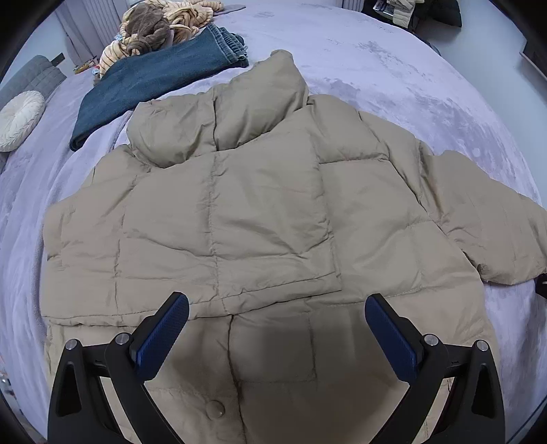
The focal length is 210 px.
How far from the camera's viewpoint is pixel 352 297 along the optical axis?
0.137m

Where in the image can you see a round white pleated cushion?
(18, 119)

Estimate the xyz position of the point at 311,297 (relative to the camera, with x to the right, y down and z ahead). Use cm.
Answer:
(2.5, 4.5, 14.3)

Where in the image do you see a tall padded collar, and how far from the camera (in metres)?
(239,113), 0.187 metres

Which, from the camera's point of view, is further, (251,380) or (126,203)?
(126,203)

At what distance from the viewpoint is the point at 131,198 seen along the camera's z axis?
0.573ft

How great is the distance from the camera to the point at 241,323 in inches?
5.51

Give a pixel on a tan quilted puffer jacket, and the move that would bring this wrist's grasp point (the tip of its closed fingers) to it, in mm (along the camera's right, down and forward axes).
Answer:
[259,218], offset (-12, -45, 28)

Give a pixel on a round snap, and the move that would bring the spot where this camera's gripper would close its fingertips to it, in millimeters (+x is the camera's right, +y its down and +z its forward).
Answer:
(216, 408), offset (-43, 92, -21)

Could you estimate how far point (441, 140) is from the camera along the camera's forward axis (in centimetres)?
22.8

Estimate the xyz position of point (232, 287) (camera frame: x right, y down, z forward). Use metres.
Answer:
(-0.030, 0.038, 0.144)

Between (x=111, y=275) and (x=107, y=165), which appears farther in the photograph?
(x=107, y=165)

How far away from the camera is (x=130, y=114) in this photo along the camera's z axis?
292 mm

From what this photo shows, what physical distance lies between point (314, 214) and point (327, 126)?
95 millimetres

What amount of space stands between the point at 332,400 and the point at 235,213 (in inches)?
6.21

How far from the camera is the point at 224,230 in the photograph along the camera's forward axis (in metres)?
0.159

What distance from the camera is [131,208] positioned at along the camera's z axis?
0.169m

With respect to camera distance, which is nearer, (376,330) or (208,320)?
(376,330)

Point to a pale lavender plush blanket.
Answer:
(392, 75)

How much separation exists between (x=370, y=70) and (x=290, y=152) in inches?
14.00

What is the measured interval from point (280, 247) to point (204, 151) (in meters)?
0.129

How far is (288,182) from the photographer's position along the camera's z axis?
163 millimetres
